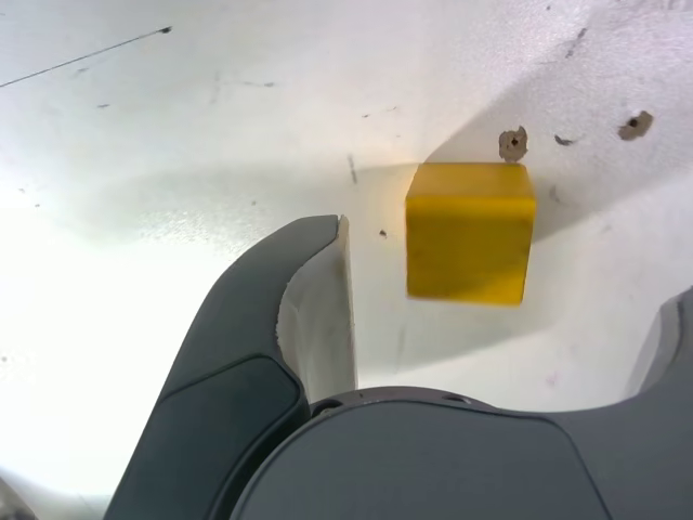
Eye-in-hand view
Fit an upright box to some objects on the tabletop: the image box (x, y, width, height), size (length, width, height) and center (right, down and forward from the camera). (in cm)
yellow cube: [406, 164, 130, 142], [3.9, 3.9, 4.2], [4.5, -1.3, 15.9] cm

